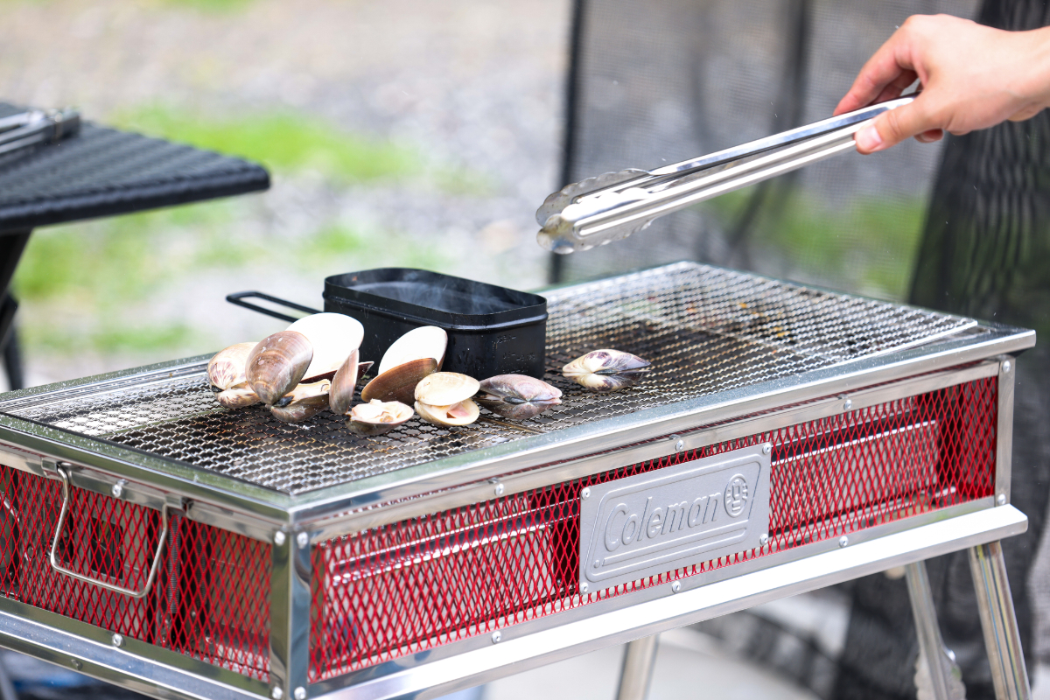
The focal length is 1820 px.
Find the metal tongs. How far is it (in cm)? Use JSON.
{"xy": [687, 183], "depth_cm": 130.7}
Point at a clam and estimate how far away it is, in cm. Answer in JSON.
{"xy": [408, 364], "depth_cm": 127.6}
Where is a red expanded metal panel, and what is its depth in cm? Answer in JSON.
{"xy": [542, 530], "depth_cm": 124.3}
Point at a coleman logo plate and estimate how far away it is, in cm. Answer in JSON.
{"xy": [674, 516], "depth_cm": 128.7}
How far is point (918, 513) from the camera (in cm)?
144.1
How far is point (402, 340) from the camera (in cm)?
131.8
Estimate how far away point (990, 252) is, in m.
1.92
